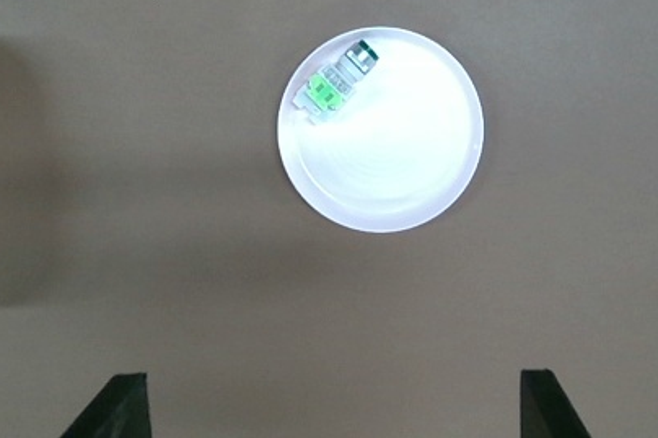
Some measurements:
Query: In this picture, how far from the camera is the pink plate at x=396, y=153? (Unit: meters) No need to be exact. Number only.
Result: 0.58
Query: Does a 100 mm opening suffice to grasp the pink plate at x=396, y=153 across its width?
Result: No
